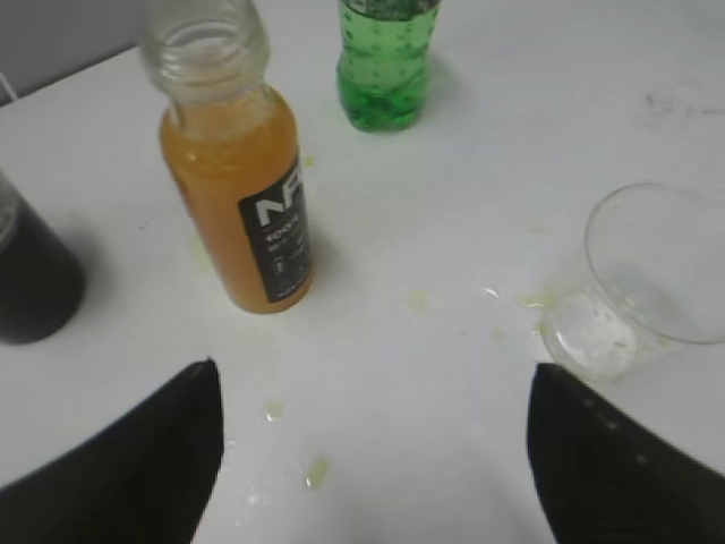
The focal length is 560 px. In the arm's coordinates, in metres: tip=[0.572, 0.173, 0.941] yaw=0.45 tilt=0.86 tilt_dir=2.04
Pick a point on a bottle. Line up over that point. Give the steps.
Bottle: at (386, 33)
Going straight down, the gripper lands at: (375, 490)
Gap right in the image ≈ 0.006 m
Gap up in the image ≈ 0.228 m
Image right, in the arm's axes = (cos(yaw), sin(yaw)) = (cos(0.45), sin(0.45)) = (0.900, 0.435)
Image up, in the arm's axes = (-sin(yaw), cos(yaw)) = (-0.435, 0.900)
Move = gap right * image right + gap up * image up = 0.006 * (0.900, 0.435) + 0.228 * (-0.435, 0.900) = (-0.094, 0.208) m
Target = tip + move = (0.572, 0.173) + (-0.094, 0.208) = (0.478, 0.381) m
Length of the move = sqrt((-0.094)^2 + 0.208^2) = 0.228 m
Lined up before the move (within 0.02 m)? 0.228 >= 0.02, so no
